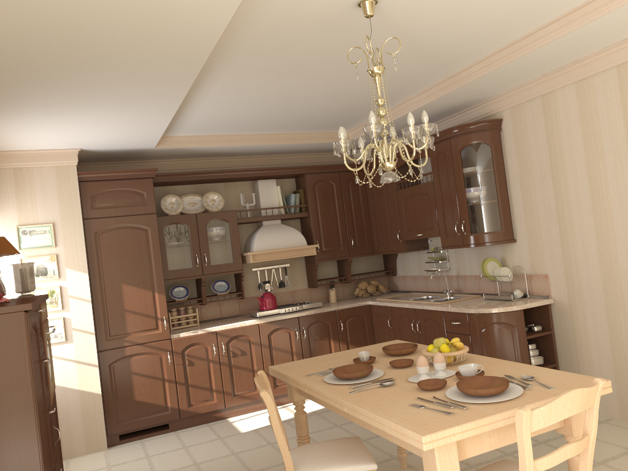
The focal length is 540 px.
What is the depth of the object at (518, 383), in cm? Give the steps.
Edge pixels: (504, 376), (529, 388)
Actual size ≈ 11.6 cm
Apparent size = sqrt((529 - 504)^2 + (388 - 376)^2) = 28 px
Depth = focal length * actual size / apparent size = 540 * 11.6 / 28 = 223.7 cm
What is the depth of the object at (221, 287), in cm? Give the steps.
Edge pixels: (211, 287), (231, 287)
Actual size ≈ 19.9 cm
Apparent size = 231 - 211 = 20 px
Depth = focal length * actual size / apparent size = 540 * 19.9 / 20 = 537.3 cm
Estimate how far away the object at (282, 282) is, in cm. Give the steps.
Edge pixels: (280, 266), (282, 288)
Actual size ≈ 22.8 cm
Apparent size = sqrt((282 - 280)^2 + (288 - 266)^2) = 22 px
Depth = focal length * actual size / apparent size = 540 * 22.8 / 22 = 559.6 cm
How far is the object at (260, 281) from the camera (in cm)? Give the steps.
Edge pixels: (258, 269), (259, 290)
Actual size ≈ 21.9 cm
Apparent size = sqrt((259 - 258)^2 + (290 - 269)^2) = 21 px
Depth = focal length * actual size / apparent size = 540 * 21.9 / 21 = 563.1 cm
